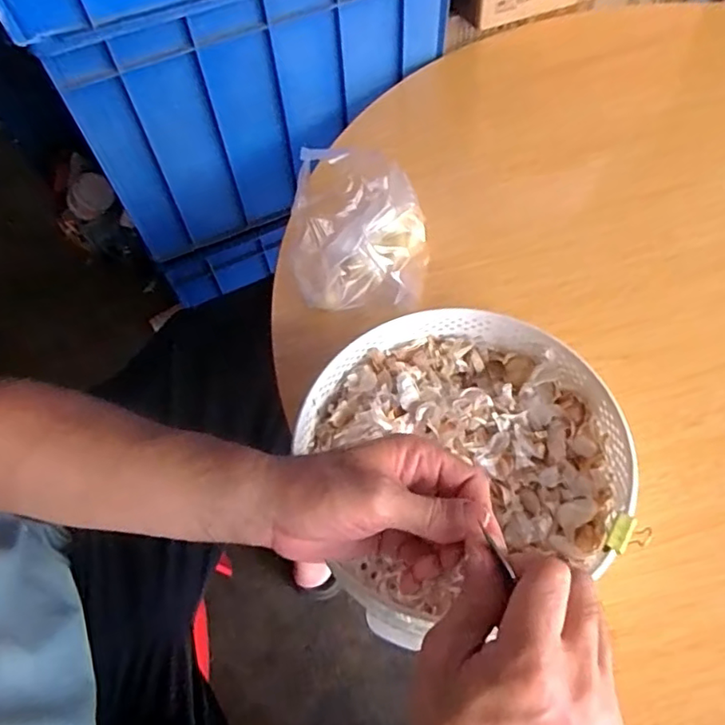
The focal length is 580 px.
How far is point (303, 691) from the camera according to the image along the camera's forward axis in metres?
0.85

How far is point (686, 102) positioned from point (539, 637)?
0.71m

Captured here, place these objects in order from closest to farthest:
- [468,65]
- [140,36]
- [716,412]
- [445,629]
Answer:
[445,629] → [716,412] → [140,36] → [468,65]

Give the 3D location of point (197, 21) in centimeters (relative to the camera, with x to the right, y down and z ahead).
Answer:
(-16.9, -34.9, 58.9)

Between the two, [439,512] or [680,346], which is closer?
[439,512]

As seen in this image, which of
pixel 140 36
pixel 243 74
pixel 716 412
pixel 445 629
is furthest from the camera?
pixel 243 74

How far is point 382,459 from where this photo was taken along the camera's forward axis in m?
0.31

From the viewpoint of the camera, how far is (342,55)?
0.70 metres

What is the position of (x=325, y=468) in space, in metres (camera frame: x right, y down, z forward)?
(-0.020, 0.058, 0.314)

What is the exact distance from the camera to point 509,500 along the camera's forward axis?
1.388 ft

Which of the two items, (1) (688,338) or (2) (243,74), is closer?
(1) (688,338)

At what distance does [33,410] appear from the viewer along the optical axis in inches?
14.42

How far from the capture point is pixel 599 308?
1.743ft

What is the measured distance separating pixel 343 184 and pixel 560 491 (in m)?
0.35

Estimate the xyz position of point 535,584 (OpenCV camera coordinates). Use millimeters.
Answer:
(76, 98, 254)

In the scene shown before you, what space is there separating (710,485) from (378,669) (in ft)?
1.92

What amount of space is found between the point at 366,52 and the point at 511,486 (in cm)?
56.7

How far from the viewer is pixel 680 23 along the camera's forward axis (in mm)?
796

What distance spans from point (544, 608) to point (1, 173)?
64.39 inches

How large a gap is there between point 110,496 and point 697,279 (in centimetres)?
53.1

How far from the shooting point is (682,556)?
417 mm

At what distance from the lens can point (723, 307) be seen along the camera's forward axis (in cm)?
52.2
